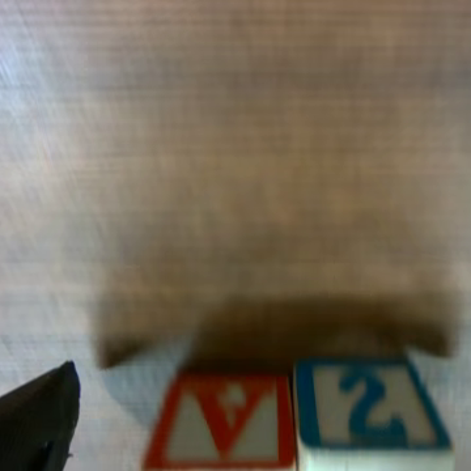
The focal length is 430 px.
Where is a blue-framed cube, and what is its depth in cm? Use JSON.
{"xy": [370, 425], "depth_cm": 8.1}
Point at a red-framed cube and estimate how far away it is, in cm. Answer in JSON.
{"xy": [225, 424], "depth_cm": 8.7}
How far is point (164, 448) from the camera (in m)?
0.081
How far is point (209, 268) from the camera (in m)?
0.096
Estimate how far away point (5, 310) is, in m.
0.099
